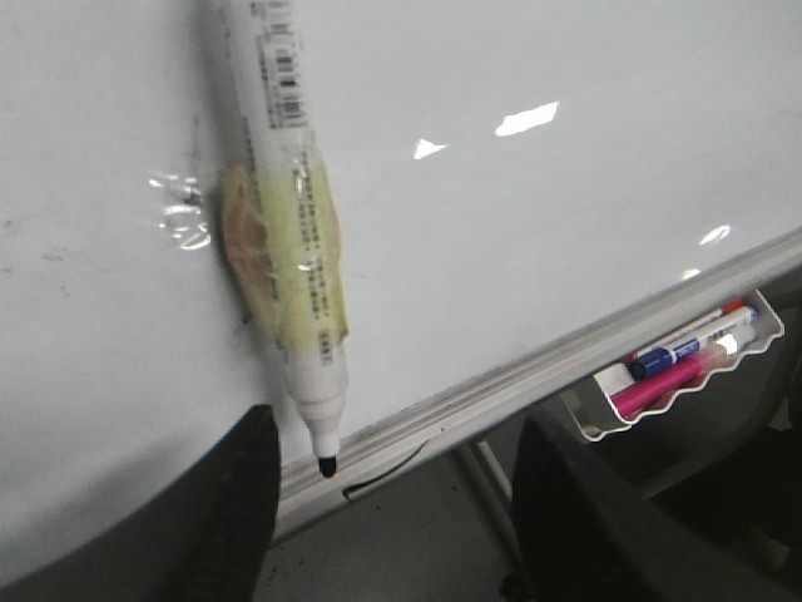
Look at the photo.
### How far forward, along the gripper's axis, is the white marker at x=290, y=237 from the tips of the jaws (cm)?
Close to 4.0 centimeters.

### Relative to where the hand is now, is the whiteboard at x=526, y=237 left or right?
Right for the whiteboard at x=526, y=237.

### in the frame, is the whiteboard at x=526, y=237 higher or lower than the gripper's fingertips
In the frame, the whiteboard at x=526, y=237 appears higher than the gripper's fingertips.

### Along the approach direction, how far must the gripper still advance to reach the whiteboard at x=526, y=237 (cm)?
The whiteboard at x=526, y=237 is 10.8 centimeters ahead.

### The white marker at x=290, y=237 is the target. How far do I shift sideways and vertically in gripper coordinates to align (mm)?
Move the gripper 25 millimeters left and 30 millimeters up.

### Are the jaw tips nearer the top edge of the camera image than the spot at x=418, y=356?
No.

